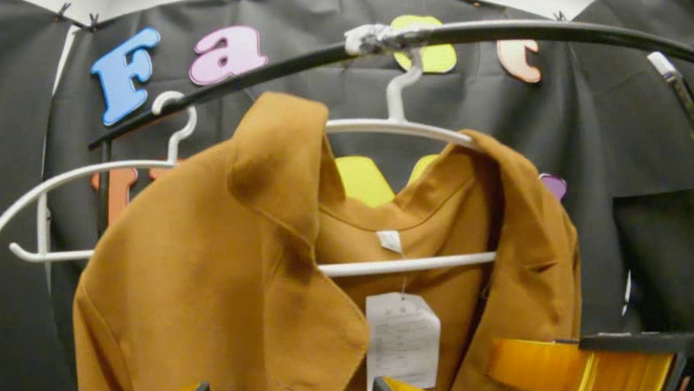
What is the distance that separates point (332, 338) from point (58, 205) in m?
0.947

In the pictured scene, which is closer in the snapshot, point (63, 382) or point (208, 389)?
point (208, 389)

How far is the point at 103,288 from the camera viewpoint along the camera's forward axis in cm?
13.0

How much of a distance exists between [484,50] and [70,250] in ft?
4.215

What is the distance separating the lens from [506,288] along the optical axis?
0.182 meters

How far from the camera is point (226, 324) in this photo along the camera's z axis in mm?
147

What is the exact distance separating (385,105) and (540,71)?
1.659 ft

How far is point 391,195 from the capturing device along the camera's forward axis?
2.382 ft

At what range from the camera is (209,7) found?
2.721 feet

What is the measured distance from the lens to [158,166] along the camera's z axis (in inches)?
10.64

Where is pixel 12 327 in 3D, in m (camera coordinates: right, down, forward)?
(-0.809, 0.337, 0.444)

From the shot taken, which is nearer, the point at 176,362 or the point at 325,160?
the point at 176,362

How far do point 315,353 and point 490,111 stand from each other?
813mm

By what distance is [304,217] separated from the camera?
4.54 inches

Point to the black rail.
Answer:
(562, 33)

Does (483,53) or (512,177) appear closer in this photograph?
(512,177)

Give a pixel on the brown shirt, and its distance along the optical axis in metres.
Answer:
(238, 297), 0.152 metres

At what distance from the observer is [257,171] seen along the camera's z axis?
10.2 centimetres

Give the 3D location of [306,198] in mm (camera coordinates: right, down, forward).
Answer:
(-14, 1, 116)
